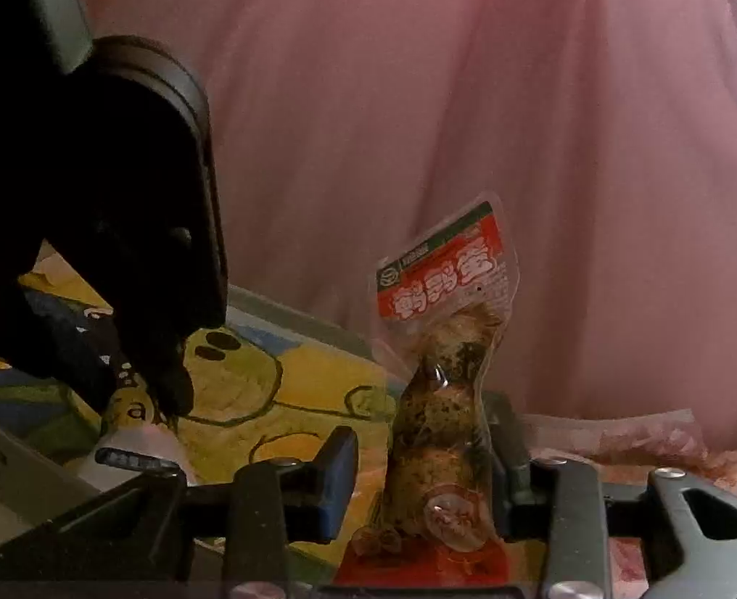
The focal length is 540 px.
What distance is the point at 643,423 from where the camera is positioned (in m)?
0.290

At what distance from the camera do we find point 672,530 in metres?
0.065

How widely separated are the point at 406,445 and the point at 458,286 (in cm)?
6.4

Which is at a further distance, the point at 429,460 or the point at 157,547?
the point at 429,460

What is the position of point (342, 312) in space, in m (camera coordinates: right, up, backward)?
(-0.024, -0.012, -0.489)

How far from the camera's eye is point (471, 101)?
45.5 cm

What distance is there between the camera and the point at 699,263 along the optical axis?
0.306 meters

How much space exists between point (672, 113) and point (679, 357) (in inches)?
6.51

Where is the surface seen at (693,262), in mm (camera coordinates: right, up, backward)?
(211, 25, -308)

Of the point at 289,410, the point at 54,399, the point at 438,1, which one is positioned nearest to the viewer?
the point at 54,399

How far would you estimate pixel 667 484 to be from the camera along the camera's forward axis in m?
0.080

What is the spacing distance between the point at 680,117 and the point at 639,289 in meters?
0.123

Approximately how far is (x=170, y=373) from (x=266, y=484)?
0.314ft

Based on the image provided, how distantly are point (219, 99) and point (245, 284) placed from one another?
0.171 metres

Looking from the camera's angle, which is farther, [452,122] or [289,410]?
[452,122]

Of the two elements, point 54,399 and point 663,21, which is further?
point 663,21

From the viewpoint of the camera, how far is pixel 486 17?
16.88 inches

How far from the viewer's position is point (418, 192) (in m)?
0.457

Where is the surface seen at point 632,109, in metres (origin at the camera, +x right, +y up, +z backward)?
(0.175, 0.130, -0.319)

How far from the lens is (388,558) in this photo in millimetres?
120

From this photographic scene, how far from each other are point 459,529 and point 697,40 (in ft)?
1.198

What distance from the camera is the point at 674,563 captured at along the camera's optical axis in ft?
0.197

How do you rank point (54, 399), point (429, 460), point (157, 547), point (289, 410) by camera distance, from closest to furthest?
point (157, 547)
point (429, 460)
point (54, 399)
point (289, 410)
